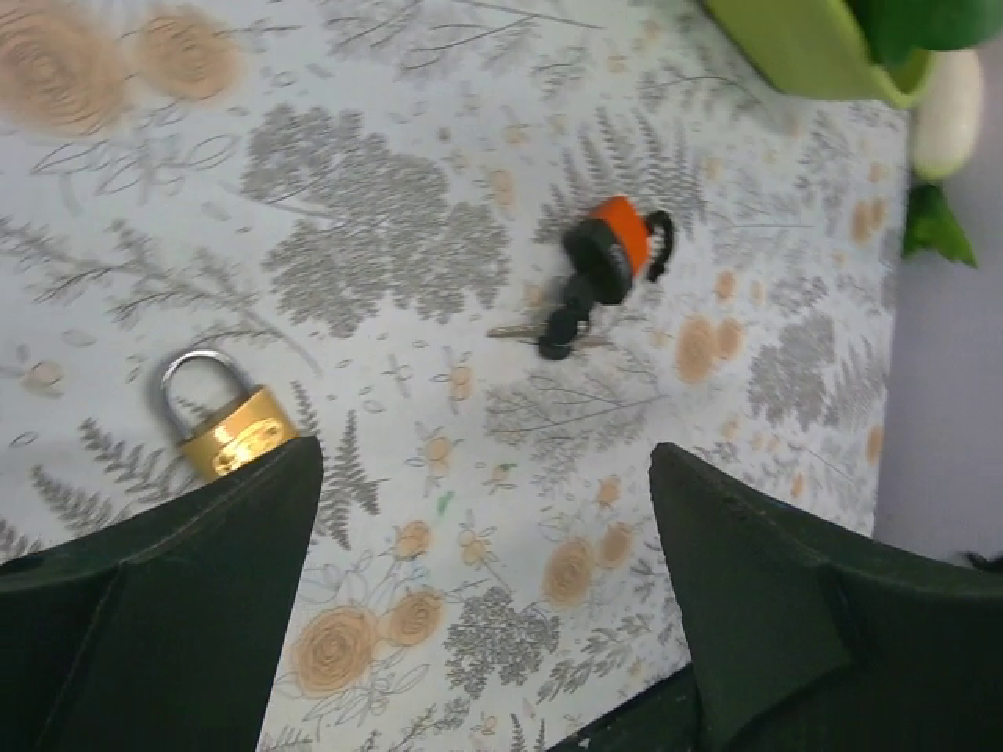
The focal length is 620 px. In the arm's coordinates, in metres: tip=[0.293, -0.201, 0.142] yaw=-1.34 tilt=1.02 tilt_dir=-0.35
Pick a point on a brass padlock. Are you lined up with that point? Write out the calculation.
Brass padlock: pixel (224, 445)
Spot straight below the gripper: (289, 409)
Error right in the image ≈ -0.025 m
Error up in the image ≈ -0.012 m
Image right, in the arm's axes = (cos(yaw), sin(yaw)) = (cos(-1.34), sin(-1.34)) = (0.229, -0.973)
Image up, in the arm's axes = (-sin(yaw), cos(yaw)) = (0.973, 0.229)
Move = error right × image right + error up × image up = -0.025 × (0.229, -0.973) + (-0.012) × (0.973, 0.229) = (-0.017, 0.022) m
New position = tip + move = (0.293, -0.201) + (-0.017, 0.022) = (0.276, -0.179) m
Length of the move = √((-0.017)² + 0.022²) = 0.028 m
Lined up (within 0.02 m)? 0.028 ≥ 0.02, so no
